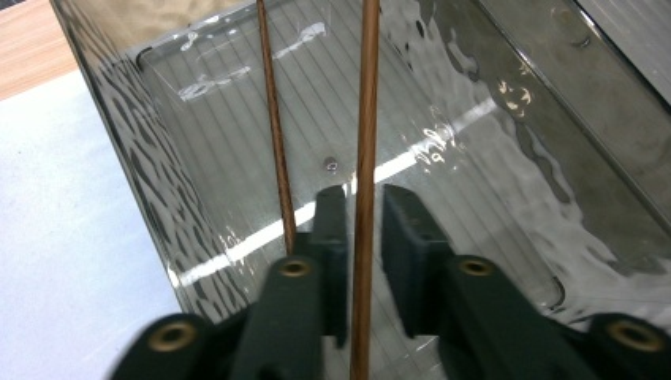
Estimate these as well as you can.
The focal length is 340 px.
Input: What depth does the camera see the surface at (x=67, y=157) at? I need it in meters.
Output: About 0.201 meters.
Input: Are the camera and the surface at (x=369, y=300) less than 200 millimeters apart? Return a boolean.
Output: True
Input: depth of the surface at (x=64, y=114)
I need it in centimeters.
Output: I'd estimate 20.9 centimeters.
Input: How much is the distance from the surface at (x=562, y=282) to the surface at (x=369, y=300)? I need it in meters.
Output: 0.143 meters or so.
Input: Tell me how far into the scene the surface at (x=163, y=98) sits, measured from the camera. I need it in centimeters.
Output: About 21.2 centimeters.
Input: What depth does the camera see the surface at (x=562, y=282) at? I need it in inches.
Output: Roughly 7.1 inches.
